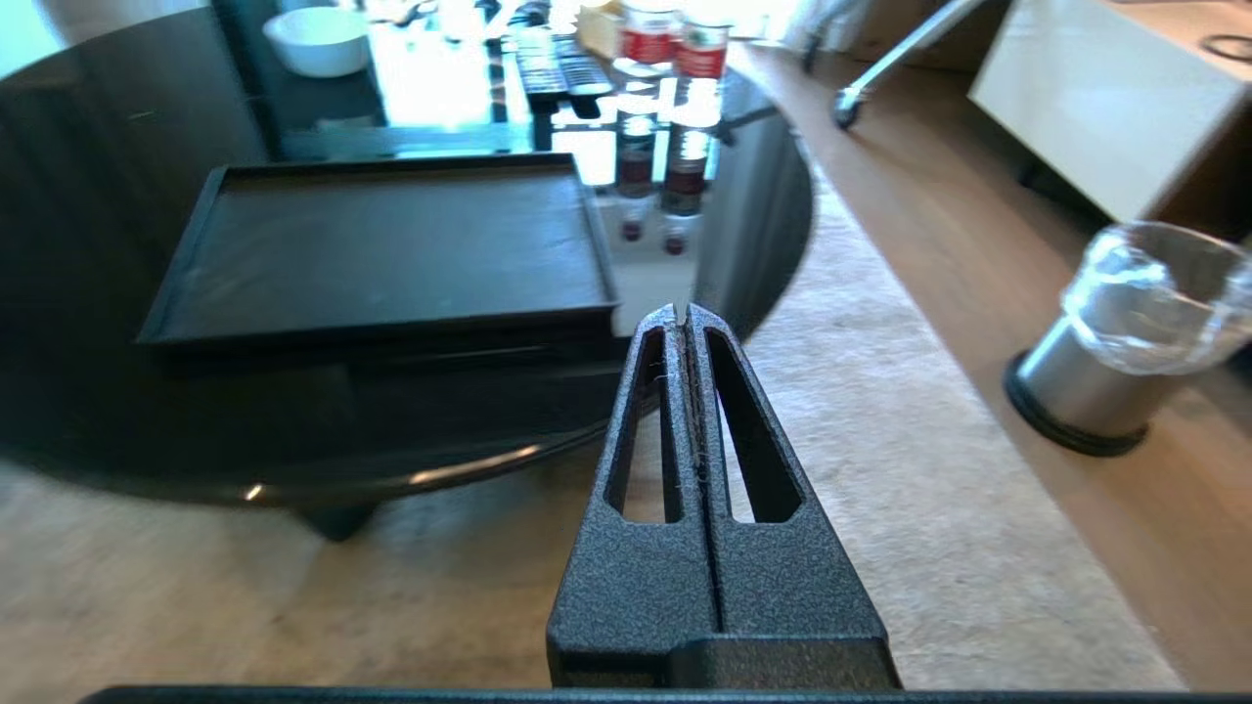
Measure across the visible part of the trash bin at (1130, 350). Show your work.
Actual size ~ 36.6 cm
Opposite edges: (1067, 446), (1208, 235)
Size in the image = sqrt((1208 - 1067)**2 + (446 - 235)**2) = 254 px
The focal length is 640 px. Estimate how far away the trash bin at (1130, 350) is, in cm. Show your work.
Distance = focal length * actual size / size in the image = 640 * 36.6 / 254 = 92.2 cm
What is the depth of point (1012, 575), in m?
0.888
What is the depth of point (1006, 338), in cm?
121.8
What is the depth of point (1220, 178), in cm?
119.4
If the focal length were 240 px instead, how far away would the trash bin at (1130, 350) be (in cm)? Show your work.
Distance = focal length * actual size / size in the image = 240 * 36.6 / 254 = 34.6 cm
